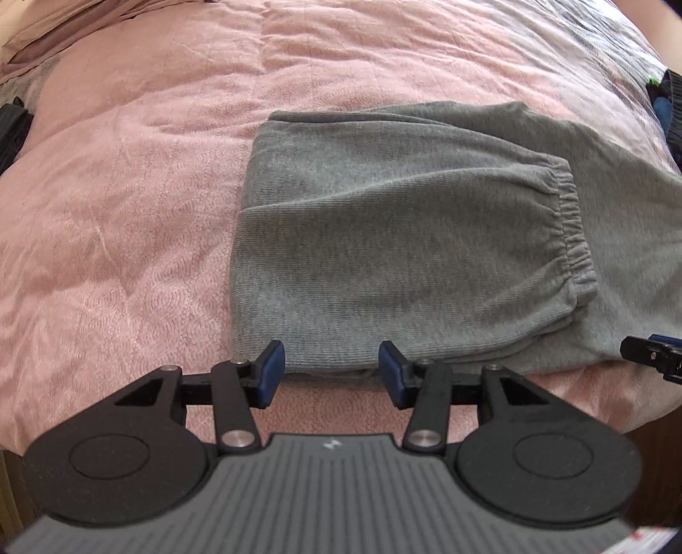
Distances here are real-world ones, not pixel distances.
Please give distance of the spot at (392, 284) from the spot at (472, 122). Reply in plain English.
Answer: Just about 16 centimetres.
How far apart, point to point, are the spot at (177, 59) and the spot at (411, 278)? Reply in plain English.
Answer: I get 42 centimetres.
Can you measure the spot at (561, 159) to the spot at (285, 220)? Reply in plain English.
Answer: The distance is about 25 centimetres.
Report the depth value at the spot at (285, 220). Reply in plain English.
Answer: Close to 22 centimetres.
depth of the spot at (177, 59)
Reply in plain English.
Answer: 33 centimetres.
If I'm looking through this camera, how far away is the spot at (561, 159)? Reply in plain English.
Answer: About 22 centimetres.
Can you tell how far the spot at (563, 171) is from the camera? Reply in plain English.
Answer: Depth: 21 centimetres.
